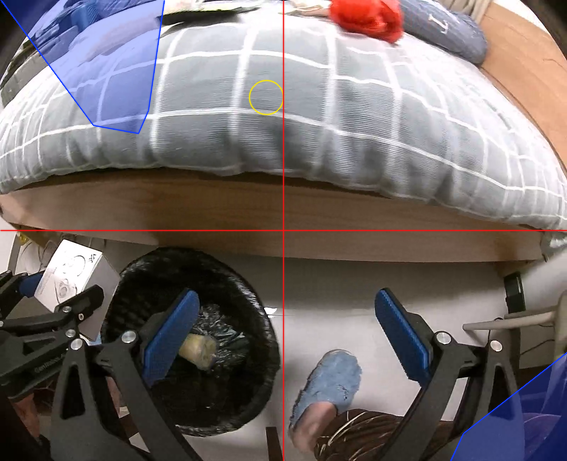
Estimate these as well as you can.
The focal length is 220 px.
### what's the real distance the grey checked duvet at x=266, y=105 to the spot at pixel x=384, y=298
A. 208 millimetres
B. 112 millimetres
B

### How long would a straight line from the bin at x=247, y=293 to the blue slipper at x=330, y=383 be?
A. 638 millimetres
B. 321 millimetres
B

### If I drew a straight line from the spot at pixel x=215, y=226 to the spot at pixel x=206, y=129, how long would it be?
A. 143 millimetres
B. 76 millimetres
A

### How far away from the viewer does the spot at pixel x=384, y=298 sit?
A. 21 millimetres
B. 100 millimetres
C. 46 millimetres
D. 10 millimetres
B

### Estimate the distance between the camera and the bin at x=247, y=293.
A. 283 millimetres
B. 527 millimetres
A

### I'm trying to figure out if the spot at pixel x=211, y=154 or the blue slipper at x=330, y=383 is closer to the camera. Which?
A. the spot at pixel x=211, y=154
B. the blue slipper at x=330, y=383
A

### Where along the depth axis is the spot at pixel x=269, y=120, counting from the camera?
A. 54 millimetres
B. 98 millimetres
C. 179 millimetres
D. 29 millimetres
B

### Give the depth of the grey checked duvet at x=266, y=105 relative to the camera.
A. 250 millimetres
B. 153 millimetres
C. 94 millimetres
C

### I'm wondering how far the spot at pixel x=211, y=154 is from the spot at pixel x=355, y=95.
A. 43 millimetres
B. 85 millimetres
B

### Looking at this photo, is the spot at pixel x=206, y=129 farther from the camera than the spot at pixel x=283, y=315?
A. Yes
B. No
B

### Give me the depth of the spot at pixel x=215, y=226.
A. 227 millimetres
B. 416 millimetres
A

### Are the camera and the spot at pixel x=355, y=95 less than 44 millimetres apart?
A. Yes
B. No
B

